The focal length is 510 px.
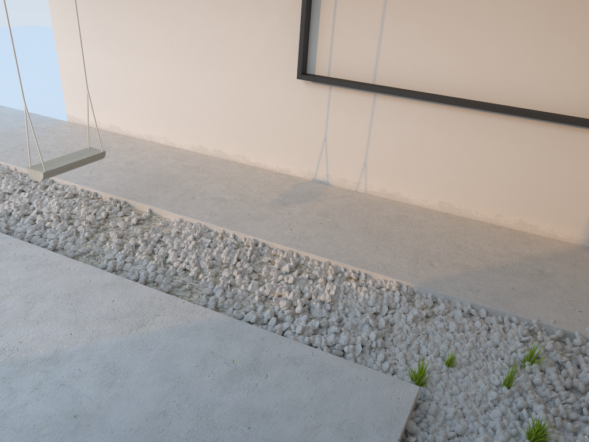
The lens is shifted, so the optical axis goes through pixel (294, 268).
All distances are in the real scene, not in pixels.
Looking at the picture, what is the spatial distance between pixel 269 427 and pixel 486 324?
4.48 feet

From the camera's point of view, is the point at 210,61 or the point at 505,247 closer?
the point at 505,247

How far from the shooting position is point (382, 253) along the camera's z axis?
304 centimetres

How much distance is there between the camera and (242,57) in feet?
12.4

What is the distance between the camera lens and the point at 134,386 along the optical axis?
6.19ft

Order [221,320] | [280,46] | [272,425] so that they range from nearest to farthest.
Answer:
[272,425] → [221,320] → [280,46]

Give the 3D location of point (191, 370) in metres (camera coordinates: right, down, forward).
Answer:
(-0.40, 0.40, 1.98)

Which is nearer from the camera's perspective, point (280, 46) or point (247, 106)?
point (280, 46)

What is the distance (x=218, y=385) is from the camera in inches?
75.7

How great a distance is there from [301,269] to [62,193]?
1.86 metres

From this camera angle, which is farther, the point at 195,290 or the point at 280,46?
the point at 280,46

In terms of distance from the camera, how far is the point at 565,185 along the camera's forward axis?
3.20 meters

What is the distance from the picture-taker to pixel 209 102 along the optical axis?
13.4ft

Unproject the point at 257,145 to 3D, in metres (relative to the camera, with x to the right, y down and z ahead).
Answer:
(-0.29, -0.99, 4.07)

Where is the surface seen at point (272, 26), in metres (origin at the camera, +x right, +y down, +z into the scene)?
(-0.15, -1.71, 3.58)

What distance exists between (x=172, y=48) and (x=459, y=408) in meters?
3.45

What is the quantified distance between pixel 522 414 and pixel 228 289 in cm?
149

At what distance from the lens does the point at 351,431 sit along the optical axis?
1773 millimetres

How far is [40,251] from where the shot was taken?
8.76ft

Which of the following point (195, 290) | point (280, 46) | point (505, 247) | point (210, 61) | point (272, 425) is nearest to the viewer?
point (272, 425)

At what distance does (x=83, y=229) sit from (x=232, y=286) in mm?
1071

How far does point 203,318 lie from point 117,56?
3.06 m

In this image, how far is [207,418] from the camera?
1.78 metres
